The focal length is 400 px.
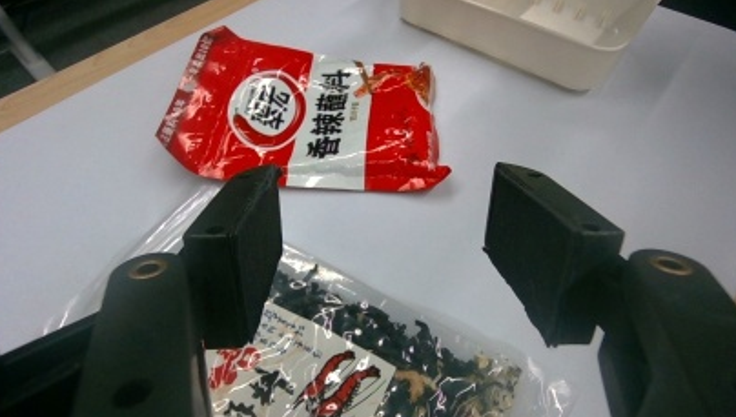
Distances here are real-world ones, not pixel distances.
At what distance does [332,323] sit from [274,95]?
0.209 m

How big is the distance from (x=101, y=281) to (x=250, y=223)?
0.713 ft

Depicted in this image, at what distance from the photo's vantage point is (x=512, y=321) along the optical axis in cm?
24.2

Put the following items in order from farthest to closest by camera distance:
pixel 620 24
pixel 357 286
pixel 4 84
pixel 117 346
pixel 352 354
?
pixel 4 84 > pixel 620 24 > pixel 357 286 > pixel 352 354 > pixel 117 346

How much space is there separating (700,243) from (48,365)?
363 millimetres

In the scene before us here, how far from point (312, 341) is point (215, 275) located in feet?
0.482

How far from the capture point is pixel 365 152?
297mm

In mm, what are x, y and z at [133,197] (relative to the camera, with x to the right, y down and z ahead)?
(-173, -8, 288)

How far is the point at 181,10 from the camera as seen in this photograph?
1.640 m

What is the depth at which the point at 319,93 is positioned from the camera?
1.145ft

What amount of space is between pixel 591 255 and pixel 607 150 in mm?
304

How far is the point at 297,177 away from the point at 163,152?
11.6 centimetres

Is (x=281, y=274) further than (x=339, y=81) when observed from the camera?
No

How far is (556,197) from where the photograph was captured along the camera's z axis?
3.49 inches

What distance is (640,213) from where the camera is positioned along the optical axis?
296 mm

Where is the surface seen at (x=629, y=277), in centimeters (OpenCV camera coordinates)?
(4.7, 1.3, 7.2)

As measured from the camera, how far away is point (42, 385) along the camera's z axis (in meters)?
0.061

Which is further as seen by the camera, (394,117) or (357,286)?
(394,117)

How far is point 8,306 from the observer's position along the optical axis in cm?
23.8

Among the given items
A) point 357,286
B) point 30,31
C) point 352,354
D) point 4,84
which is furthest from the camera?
point 30,31

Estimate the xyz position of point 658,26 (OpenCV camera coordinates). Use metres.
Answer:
(0.322, -0.202, 0.442)

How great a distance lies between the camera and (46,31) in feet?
4.983

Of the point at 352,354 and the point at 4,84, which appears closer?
the point at 352,354
